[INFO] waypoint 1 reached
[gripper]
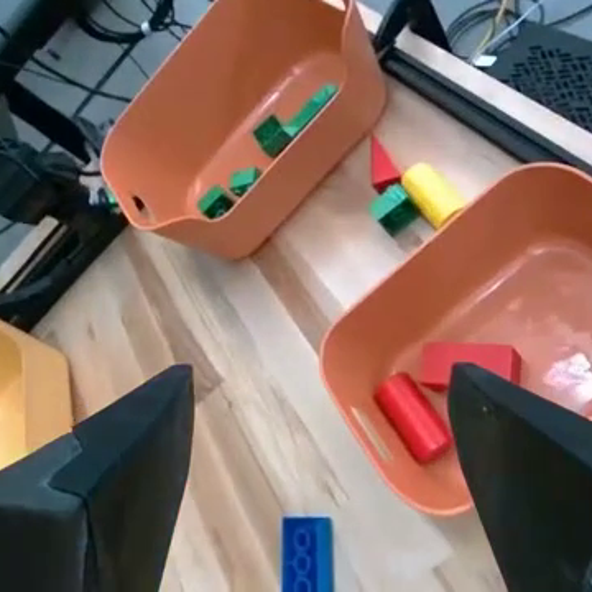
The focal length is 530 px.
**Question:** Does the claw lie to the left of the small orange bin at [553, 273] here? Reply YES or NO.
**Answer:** YES

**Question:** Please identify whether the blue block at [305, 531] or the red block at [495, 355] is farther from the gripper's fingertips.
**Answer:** The blue block

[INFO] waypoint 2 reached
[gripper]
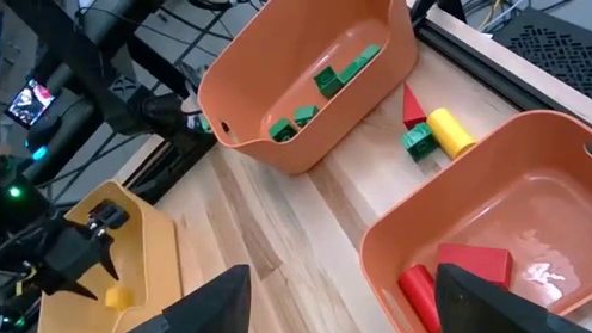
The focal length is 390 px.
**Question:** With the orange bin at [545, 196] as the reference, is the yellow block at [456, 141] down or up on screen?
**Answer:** Up

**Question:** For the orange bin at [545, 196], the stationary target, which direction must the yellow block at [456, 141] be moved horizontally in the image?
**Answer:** Right

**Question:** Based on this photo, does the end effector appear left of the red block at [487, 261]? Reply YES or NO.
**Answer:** YES

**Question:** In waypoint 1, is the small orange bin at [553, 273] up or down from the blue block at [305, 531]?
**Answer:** Up

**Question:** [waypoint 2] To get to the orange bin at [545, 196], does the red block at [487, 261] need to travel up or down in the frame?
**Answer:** Up

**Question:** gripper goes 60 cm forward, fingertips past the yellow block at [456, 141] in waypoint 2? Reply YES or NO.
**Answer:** YES

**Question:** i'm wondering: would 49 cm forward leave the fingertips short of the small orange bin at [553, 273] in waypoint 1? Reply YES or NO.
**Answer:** NO

